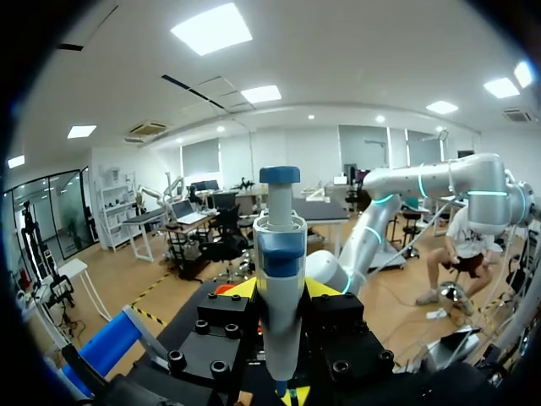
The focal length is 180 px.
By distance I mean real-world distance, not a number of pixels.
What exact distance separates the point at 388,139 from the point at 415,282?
4.570 m

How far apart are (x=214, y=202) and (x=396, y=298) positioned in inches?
159.52

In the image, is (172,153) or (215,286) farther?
(172,153)

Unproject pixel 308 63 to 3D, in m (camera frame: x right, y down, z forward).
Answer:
(0.361, -1.844, 1.646)

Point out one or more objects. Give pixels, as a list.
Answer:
- white-and-blue plastic pipette [279,255]

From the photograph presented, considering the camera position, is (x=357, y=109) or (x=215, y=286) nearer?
(x=215, y=286)

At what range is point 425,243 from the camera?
234.5 centimetres

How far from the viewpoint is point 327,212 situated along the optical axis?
6.488 ft

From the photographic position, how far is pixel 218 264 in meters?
2.475

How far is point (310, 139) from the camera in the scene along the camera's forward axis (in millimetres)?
4791

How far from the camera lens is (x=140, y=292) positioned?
164.8 centimetres

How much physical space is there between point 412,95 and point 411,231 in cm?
238.2

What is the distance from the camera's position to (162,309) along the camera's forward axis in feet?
4.735

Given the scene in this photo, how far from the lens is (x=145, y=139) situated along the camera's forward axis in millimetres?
3651

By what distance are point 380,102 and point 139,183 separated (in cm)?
630.5

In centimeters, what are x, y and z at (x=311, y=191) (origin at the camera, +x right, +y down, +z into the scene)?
(69.3, -42.2, 378.4)

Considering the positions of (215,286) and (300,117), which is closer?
(215,286)

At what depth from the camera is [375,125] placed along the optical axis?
14.208 feet
